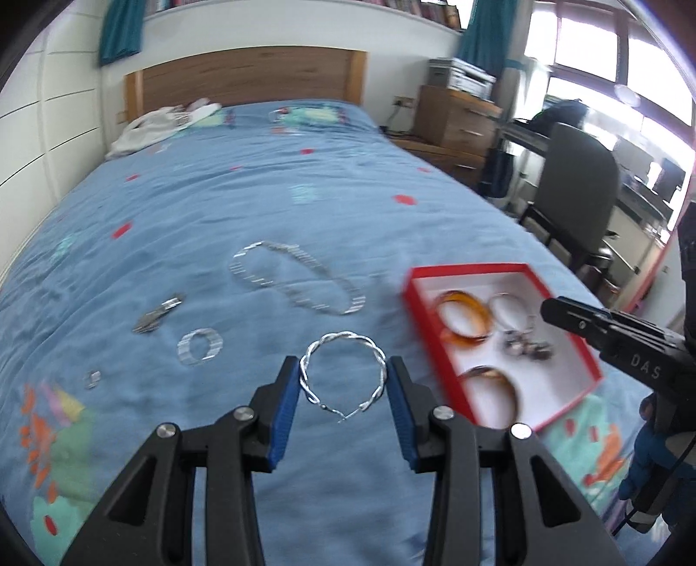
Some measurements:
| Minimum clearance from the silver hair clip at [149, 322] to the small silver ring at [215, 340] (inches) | 1.5 inches |
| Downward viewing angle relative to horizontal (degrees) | 42 deg |
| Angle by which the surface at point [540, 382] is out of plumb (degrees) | 88 deg |
